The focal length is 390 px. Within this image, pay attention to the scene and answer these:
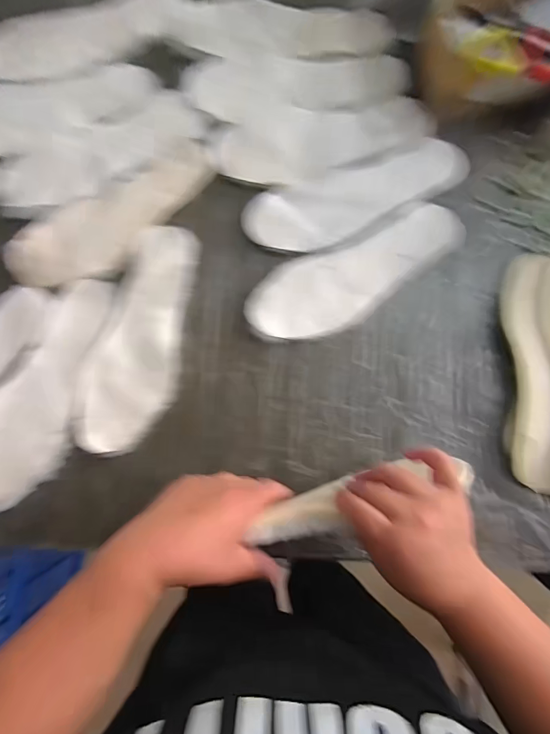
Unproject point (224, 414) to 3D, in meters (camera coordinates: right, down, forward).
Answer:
(-0.057, 0.053, 0.446)

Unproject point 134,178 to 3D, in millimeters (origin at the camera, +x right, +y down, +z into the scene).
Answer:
(-169, -225, 471)

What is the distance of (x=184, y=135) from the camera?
18.68 inches

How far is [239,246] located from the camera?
469mm

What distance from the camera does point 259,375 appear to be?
1.486 ft

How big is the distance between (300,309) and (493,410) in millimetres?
242

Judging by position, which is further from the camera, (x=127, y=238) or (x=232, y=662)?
(x=232, y=662)

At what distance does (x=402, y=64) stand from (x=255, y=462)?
0.515m

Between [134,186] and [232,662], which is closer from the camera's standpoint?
[134,186]

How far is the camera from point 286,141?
46.9cm

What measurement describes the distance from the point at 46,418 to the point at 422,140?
21.00 inches

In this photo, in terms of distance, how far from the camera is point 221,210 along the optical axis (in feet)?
1.551

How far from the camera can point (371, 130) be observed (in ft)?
1.528

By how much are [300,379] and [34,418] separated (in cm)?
29.6

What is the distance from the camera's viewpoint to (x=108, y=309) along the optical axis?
0.451 meters

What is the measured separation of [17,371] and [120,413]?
0.410 ft

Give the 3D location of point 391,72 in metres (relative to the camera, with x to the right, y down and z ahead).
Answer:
(0.143, -0.362, 0.485)

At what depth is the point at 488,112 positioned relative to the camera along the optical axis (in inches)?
18.35

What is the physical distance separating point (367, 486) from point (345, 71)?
0.487m

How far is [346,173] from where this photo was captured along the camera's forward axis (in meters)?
0.465

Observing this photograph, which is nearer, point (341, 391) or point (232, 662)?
point (341, 391)
